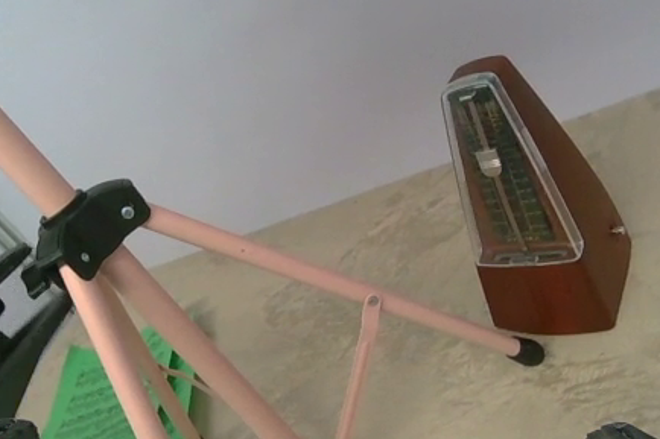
With sorted(objs, key=lambda o: o.x), would the wooden metronome appear after or before a detection at the image's centre column?
after
In a 1x2 grid whose cells are indexed by decreasing x, which cell contains the wooden metronome, column 1 or column 0?
column 0
